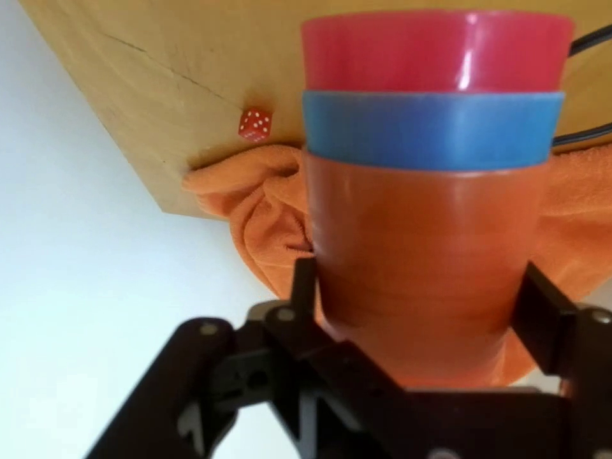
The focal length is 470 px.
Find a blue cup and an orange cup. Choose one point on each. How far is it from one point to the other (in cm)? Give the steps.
Blue cup: pixel (419, 131), depth ≈ 10.3 cm
Orange cup: pixel (422, 233), depth ≈ 11.5 cm
Gap across the image ≈ 2.3 cm
Depth gap = 11.5 - 10.3 = 1.2 cm
Straight-line distance = √(gap across the image² + depth gap²) = √(2.3² + 1.2²) = 2.6 cm
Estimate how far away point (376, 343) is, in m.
0.14
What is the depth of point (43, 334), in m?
0.56
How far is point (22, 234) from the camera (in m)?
0.54
